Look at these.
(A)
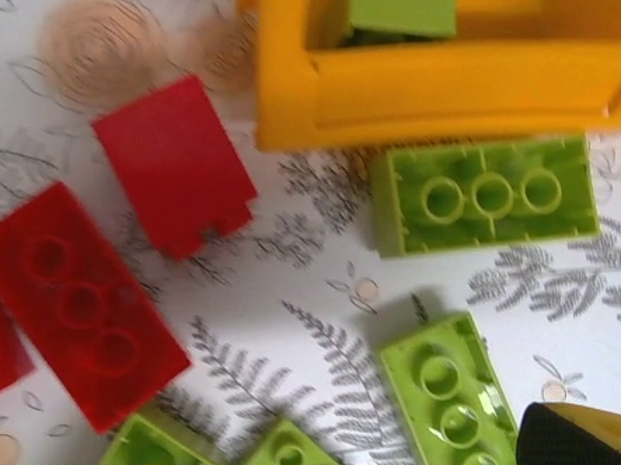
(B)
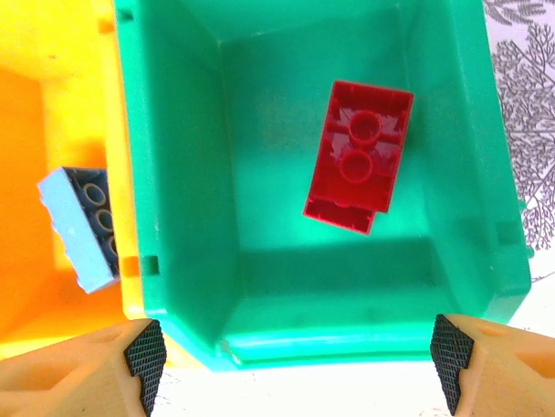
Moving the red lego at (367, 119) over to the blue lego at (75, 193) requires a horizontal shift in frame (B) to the left.
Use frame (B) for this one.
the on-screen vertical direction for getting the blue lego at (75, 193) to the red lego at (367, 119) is up
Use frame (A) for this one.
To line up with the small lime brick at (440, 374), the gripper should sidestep right.
